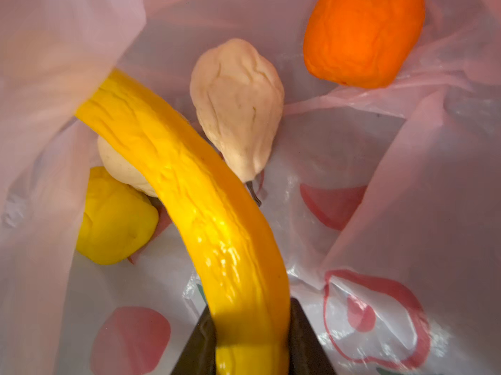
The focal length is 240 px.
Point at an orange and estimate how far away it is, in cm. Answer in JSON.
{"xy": [364, 29], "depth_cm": 13.5}
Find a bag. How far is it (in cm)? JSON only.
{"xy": [439, 270], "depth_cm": 14.4}
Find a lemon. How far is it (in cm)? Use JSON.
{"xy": [121, 215], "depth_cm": 18.2}
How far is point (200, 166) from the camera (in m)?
0.07
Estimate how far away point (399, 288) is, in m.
0.15
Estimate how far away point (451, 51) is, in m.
0.16
